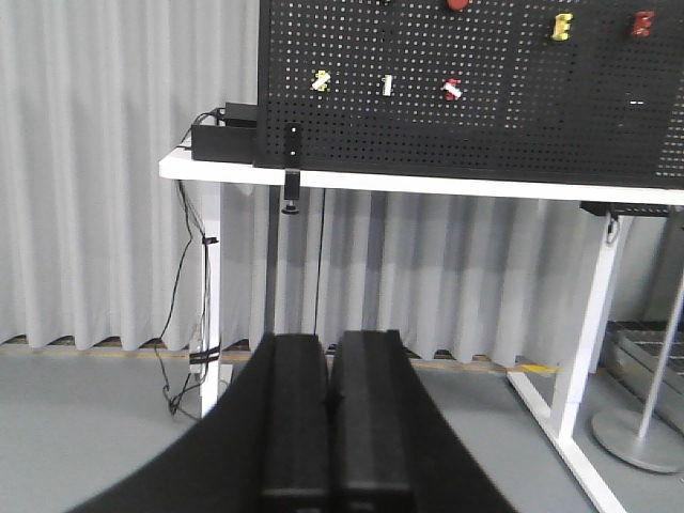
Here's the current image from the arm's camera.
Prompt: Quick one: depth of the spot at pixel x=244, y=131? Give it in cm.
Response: 104.4 cm

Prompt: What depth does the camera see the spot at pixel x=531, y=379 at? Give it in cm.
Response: 194.4 cm

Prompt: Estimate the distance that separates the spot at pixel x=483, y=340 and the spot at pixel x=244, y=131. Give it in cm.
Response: 134.5 cm

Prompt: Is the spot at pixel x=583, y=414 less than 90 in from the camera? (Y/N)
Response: Y

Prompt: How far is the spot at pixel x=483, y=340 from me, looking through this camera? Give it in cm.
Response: 198.8 cm

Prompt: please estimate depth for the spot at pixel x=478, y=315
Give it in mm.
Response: 1953 mm

